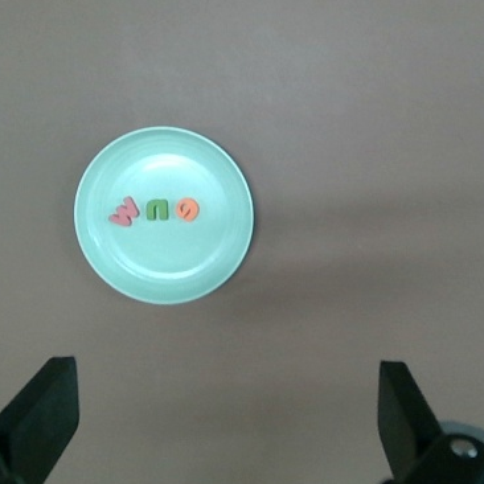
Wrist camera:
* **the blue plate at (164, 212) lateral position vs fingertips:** 10 centimeters to the left
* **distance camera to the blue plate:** 58 centimeters
